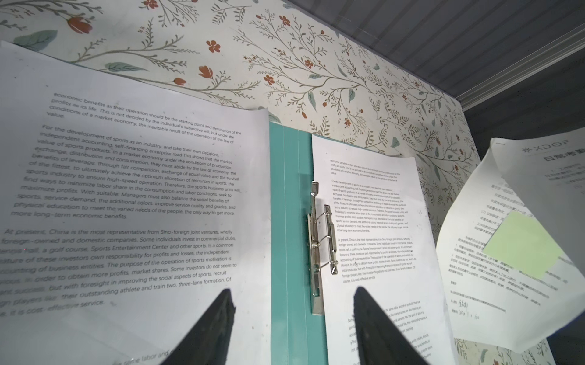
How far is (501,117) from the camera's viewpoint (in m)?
0.60

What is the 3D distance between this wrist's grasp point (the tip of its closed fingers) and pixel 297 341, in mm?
136

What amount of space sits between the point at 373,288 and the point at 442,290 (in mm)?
151

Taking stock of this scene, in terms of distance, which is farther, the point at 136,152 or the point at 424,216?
the point at 424,216

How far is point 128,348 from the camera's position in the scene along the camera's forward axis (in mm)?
140

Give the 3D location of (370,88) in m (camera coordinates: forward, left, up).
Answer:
(0.400, -0.152, 0.173)

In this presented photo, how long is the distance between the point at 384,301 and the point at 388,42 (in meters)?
0.51

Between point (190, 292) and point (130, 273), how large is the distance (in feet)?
0.15

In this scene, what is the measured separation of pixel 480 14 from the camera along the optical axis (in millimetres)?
433

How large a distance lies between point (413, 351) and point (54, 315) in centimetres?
20.0

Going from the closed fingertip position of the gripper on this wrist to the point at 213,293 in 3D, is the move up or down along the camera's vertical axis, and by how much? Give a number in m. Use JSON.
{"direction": "down", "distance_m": 0.037}

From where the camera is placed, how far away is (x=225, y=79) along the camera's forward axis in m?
0.24

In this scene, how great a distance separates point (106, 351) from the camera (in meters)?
0.14

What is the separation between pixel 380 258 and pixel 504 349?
0.32m

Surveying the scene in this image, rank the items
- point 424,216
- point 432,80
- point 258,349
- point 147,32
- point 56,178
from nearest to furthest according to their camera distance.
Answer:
point 56,178, point 258,349, point 147,32, point 424,216, point 432,80

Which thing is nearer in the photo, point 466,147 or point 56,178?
point 56,178

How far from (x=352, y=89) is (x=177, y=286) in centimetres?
36.6

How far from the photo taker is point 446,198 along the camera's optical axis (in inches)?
16.46

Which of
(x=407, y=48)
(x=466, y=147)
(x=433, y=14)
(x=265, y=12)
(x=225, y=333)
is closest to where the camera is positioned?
(x=225, y=333)

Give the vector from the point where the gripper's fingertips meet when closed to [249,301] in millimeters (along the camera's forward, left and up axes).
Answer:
(89, 38, -48)

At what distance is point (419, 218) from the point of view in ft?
1.10

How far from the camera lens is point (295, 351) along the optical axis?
19.2 centimetres

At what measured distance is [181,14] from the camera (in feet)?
0.79

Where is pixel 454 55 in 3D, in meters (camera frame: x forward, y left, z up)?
(0.525, -0.413, 0.304)

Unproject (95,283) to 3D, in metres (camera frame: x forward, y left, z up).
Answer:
(0.142, 0.137, -0.065)

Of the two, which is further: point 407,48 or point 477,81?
point 477,81

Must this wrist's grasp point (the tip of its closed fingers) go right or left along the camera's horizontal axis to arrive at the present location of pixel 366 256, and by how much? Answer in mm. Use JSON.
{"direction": "right", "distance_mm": 97}
